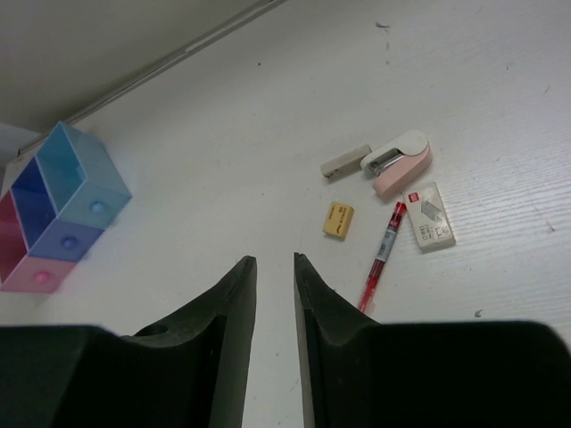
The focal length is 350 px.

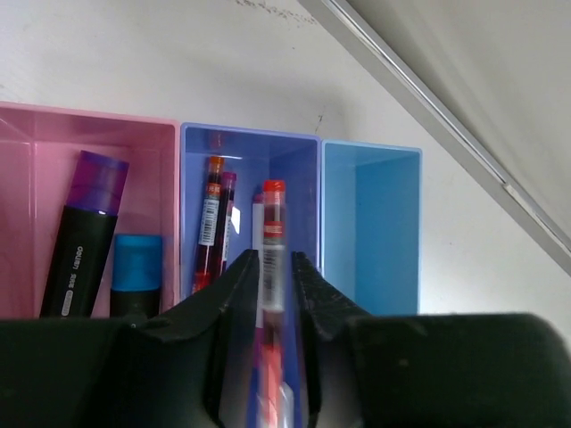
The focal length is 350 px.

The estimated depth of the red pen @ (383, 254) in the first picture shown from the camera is 32.8 cm.
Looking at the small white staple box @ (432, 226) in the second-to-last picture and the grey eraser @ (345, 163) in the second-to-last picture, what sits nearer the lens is the small white staple box.
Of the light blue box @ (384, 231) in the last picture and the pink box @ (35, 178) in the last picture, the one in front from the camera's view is the pink box.
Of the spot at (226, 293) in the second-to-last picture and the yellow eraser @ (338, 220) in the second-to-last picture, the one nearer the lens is the spot at (226, 293) in the second-to-last picture.
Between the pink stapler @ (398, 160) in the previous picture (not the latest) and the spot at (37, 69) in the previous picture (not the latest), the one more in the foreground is the pink stapler @ (398, 160) in the previous picture (not the latest).
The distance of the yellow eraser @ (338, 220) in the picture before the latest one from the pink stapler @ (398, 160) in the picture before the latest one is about 8.0 cm.
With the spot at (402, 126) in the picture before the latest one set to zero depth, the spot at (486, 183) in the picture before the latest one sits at -5.1 cm.
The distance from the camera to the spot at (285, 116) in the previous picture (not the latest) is 43.6 cm.
